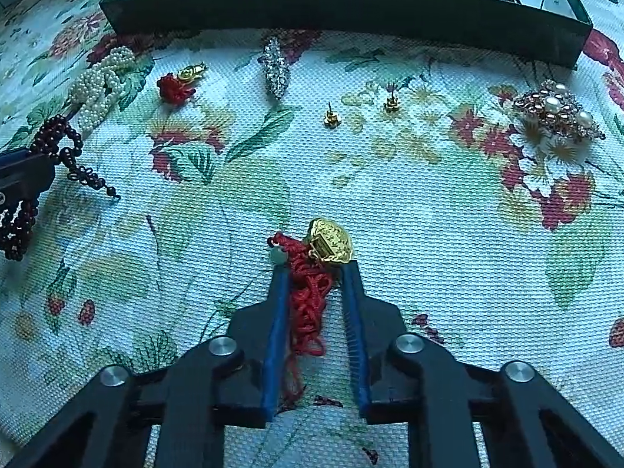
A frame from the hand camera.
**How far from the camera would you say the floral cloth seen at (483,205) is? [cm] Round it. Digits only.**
14

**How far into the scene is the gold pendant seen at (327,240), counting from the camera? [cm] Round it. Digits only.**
13

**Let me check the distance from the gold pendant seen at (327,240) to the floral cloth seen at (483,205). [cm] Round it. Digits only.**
7

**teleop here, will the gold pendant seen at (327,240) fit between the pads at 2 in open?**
Yes.

